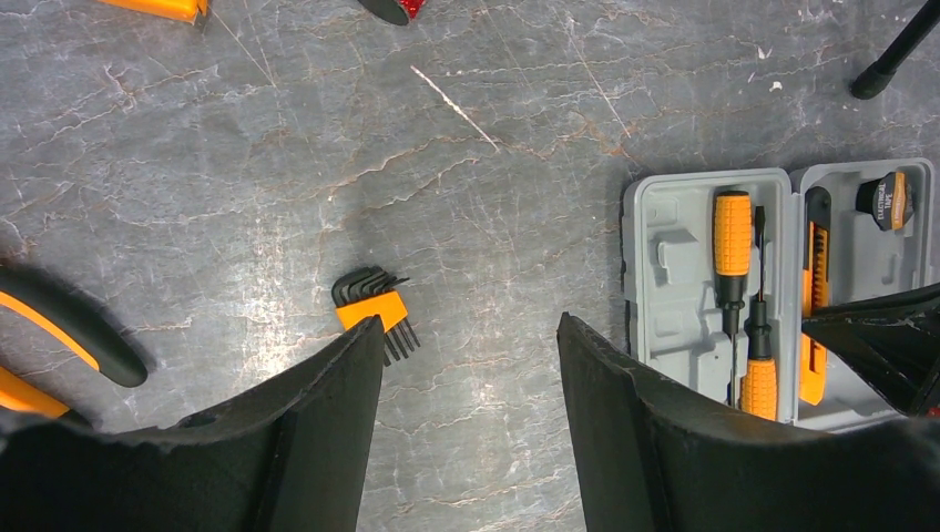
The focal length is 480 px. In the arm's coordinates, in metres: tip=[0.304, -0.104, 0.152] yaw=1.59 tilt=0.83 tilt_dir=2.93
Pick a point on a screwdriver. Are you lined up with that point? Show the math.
Screwdriver: pixel (733, 202)
Going straight down, the gripper lands at: (415, 280)
Offset right in the picture ≈ 0.204 m
Offset up in the picture ≈ 0.047 m
Picture right, in the arm's axes = (cos(yaw), sin(yaw)) = (cos(1.59), sin(1.59)) = (-0.019, 1.000)
Picture up, in the arm's axes = (-sin(yaw), cos(yaw)) = (-1.000, -0.019)
Move = offset right · picture right + offset up · picture up = 0.204 · (-0.019, 1.000) + 0.047 · (-1.000, -0.019) = (-0.051, 0.203) m
Target = tip + move = (0.304, -0.104) + (-0.051, 0.203) = (0.253, 0.099) m
Length of the move = √((-0.051)² + 0.203²) = 0.209 m
Lined up (within 0.02 m)? 0.209 ≥ 0.02, so no
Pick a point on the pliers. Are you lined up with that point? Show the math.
Pliers: pixel (33, 298)
Going straight down, the gripper lands at: (415, 280)
Offset right in the picture ≈ -0.181 m
Offset up in the picture ≈ -0.002 m
Picture right, in the arm's axes = (cos(yaw), sin(yaw)) = (cos(1.59), sin(1.59)) = (-0.019, 1.000)
Picture up, in the arm's axes = (-sin(yaw), cos(yaw)) = (-1.000, -0.019)
Move = offset right · picture right + offset up · picture up = -0.181 · (-0.019, 1.000) + (-0.002) · (-1.000, -0.019) = (0.005, -0.181) m
Target = tip + move = (0.304, -0.104) + (0.005, -0.181) = (0.309, -0.285) m
Length of the move = √(0.005² + (-0.181)²) = 0.181 m
Lined up (within 0.02 m)? 0.181 ≥ 0.02, so no
